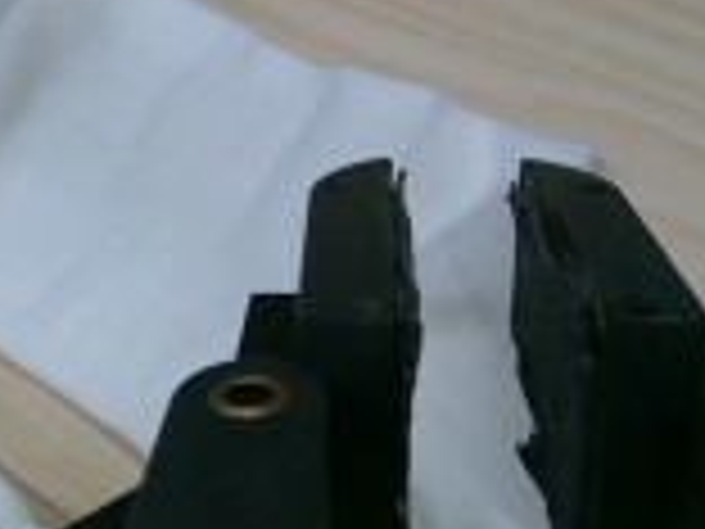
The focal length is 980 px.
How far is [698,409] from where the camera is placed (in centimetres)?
7.2

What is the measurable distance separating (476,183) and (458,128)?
0.013 m

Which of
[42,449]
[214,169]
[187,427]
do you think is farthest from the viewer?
[214,169]

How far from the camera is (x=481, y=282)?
0.560 feet

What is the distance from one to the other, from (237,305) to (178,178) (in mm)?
31

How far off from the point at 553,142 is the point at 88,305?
9.1 centimetres

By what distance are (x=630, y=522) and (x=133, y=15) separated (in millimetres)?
169

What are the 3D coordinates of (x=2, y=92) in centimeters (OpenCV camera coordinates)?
(-7.5, -3.7, 20.8)

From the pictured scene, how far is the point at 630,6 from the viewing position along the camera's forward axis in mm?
194

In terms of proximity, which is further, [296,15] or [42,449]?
[296,15]

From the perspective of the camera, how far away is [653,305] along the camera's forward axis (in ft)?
0.243

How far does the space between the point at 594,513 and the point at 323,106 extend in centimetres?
12.9

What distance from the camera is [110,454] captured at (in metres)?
0.166

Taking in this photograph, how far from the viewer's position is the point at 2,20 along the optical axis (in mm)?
218

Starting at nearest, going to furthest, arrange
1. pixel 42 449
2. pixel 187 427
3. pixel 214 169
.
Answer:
pixel 187 427 → pixel 42 449 → pixel 214 169

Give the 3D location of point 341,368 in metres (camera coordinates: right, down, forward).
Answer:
(-0.001, 0.008, 0.076)

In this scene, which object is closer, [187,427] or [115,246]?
[187,427]

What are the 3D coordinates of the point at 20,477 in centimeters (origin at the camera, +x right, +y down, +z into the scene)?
(-5.5, 3.5, 16.6)

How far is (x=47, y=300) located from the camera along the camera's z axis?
182 millimetres

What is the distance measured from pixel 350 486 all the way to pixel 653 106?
0.128 meters

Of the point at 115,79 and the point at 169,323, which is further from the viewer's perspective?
the point at 115,79

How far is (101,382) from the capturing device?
6.77 inches

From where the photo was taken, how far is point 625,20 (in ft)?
0.633
